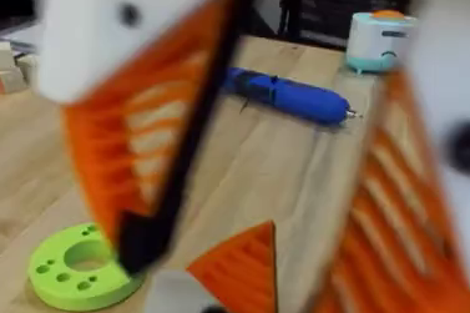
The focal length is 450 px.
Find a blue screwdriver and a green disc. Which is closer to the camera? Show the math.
Blue screwdriver: at (308, 101), depth ≈ 62.4 cm
Green disc: at (81, 281), depth ≈ 34.2 cm
Compare the depths: 34.2 < 62.4
Closer to the camera: green disc
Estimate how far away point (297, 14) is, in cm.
177.3
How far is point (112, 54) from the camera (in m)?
0.131
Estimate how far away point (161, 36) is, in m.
0.127
